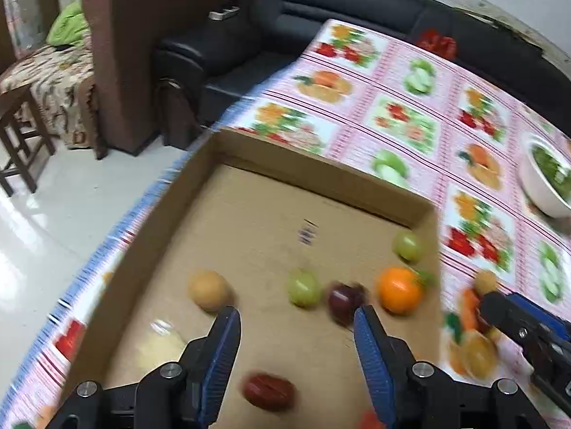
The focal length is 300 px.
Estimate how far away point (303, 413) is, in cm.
16.1
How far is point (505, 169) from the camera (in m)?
0.36
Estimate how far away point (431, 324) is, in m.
0.19
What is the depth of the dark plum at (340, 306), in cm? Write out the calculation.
True span ~ 2.9 cm
Opposite edges: (332, 319), (356, 283)
Apparent span = sqrt((356 - 332)**2 + (319 - 283)**2) = 43 px
Distance from the camera = focal length * true span / apparent span = 300 * 2.9 / 43 = 20.2 cm
